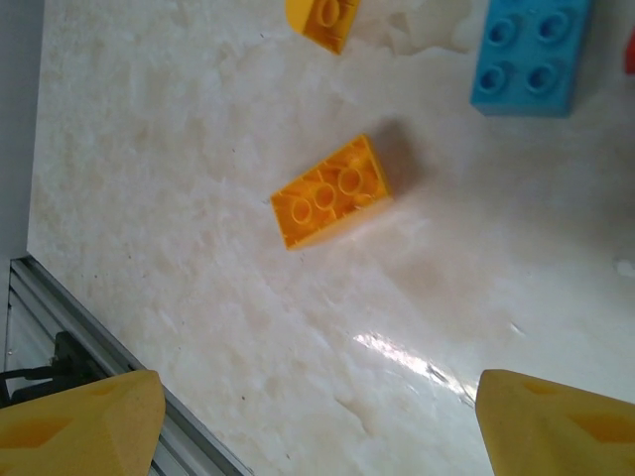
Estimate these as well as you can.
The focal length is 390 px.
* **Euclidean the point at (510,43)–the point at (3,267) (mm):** 698
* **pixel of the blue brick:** (526,55)
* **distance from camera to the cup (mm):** No cup visible.
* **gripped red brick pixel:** Gripped red brick not visible.
